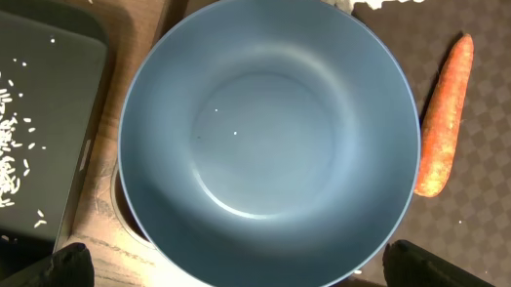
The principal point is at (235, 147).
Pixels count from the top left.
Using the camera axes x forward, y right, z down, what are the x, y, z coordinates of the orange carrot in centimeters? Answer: (24.3, 16.0, -2.3)
